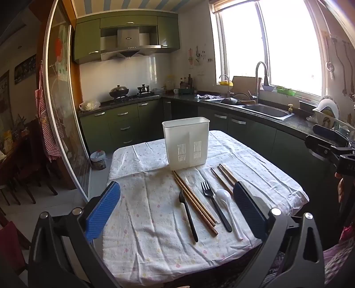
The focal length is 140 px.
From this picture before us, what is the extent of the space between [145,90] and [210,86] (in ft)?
3.445

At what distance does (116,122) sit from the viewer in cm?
180.3

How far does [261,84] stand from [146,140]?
180.2 cm

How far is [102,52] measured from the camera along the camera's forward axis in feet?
4.510

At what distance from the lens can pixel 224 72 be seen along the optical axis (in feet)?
5.267

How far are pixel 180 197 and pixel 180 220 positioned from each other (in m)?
0.072

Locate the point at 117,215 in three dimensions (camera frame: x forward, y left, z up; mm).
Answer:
(292, 150, -181)

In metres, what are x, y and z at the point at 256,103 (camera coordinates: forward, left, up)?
(1.086, -0.760, 0.392)

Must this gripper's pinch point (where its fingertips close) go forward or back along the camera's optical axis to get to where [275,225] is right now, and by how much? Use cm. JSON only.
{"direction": "back", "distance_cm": 8.1}

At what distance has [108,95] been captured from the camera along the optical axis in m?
2.047

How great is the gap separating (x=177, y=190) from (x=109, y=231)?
220 millimetres

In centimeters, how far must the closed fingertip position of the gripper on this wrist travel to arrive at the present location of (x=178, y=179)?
29.0

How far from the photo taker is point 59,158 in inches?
42.79

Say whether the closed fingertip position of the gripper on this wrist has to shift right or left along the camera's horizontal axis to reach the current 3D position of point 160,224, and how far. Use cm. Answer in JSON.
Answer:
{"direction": "left", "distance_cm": 3.5}

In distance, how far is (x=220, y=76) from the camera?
5.326ft

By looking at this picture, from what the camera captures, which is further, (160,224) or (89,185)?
(89,185)

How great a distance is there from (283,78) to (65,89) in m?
2.343

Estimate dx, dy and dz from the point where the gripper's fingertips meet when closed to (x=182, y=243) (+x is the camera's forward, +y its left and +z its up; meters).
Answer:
(0.095, -0.013, -0.167)

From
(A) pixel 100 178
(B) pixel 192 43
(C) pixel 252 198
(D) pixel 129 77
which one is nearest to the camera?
(C) pixel 252 198

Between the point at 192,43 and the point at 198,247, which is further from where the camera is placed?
the point at 192,43

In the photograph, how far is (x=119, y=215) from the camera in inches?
11.58

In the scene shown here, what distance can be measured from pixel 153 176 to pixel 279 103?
129.7cm

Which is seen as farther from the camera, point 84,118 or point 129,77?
point 129,77

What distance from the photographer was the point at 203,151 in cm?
45.6

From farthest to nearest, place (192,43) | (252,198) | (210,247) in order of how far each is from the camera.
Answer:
(192,43) > (210,247) > (252,198)

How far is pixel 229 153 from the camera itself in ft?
1.722

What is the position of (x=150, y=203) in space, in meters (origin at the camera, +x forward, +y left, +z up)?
(0.333, 0.069, -0.154)
